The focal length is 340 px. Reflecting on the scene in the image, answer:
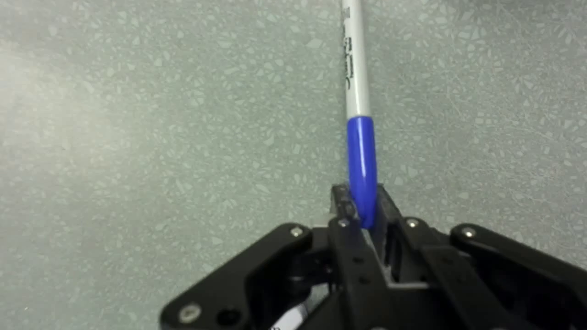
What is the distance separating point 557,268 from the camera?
9.9 cm

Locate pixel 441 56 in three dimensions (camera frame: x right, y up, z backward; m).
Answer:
(0.084, 0.063, -0.191)

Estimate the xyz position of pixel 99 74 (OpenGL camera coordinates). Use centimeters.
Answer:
(-13.3, 6.3, -23.0)

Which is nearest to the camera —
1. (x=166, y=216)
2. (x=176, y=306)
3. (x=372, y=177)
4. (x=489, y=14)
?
(x=176, y=306)

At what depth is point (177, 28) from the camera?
8.48 inches

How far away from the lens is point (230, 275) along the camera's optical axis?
0.322 ft

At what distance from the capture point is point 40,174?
25.2cm

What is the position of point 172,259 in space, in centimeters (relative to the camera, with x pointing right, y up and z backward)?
(-8.9, -6.8, -24.6)

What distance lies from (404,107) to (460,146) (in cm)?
4.0

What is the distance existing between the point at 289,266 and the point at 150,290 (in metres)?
0.187

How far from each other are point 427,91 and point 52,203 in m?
0.276

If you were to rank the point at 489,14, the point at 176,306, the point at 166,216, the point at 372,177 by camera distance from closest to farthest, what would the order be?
1. the point at 176,306
2. the point at 372,177
3. the point at 489,14
4. the point at 166,216

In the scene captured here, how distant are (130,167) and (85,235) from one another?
0.069 m

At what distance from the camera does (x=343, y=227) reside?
0.410ft

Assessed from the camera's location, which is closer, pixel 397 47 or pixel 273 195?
pixel 397 47

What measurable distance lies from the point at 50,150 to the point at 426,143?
26.1 cm

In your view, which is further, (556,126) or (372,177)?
(556,126)

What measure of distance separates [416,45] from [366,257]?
0.142 metres

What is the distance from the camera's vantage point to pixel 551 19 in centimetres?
17.9

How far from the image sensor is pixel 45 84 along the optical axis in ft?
0.781

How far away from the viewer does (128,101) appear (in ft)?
0.755

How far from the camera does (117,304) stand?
0.262 m

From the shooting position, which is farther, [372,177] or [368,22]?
[368,22]
